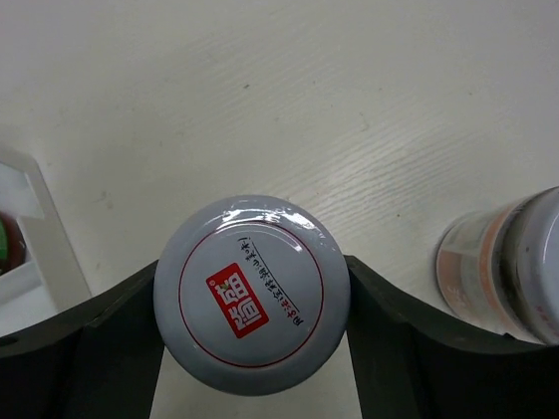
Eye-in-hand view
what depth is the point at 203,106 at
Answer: approx. 9.1 inches
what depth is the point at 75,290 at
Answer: approx. 8.0 inches
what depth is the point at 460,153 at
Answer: approx. 8.6 inches
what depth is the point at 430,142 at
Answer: approx. 8.7 inches
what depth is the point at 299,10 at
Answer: approx. 9.4 inches
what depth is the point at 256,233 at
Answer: approx. 4.5 inches
